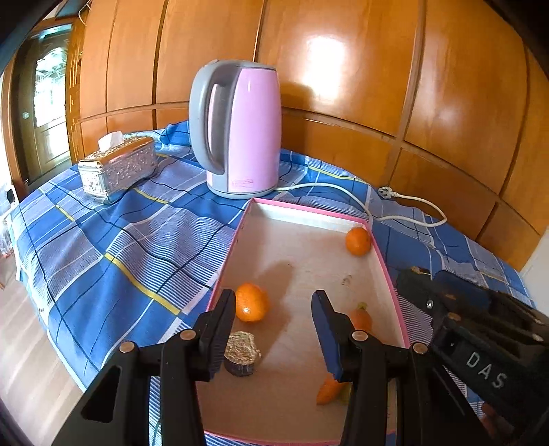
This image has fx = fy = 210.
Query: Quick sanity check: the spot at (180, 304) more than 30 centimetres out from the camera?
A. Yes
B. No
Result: B.
